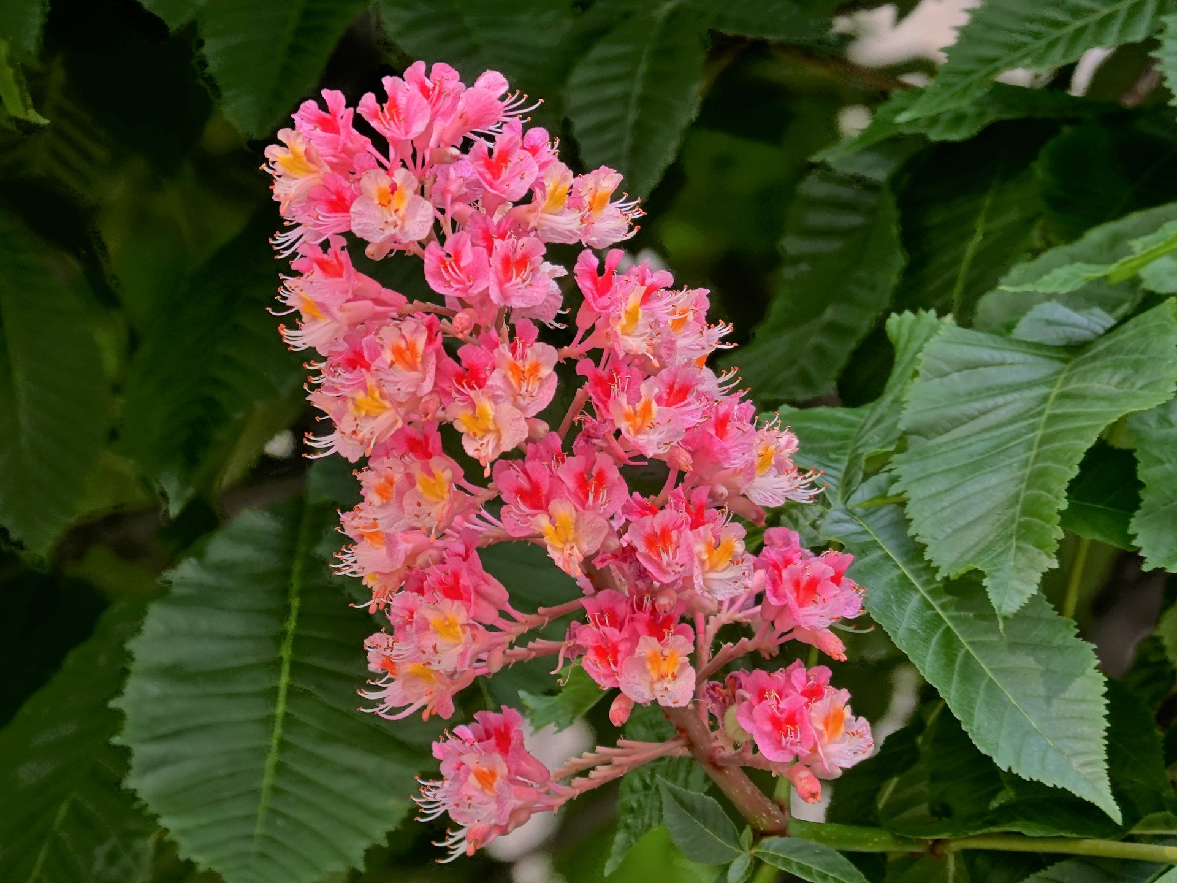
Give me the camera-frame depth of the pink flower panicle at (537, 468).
11.4 in or so.
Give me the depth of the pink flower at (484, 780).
12.1 in or so.
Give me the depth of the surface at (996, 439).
13.8 in or so.
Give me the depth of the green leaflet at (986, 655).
12.9 in or so.
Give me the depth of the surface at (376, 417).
11.4 in or so.
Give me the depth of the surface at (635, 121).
17.7 in or so.
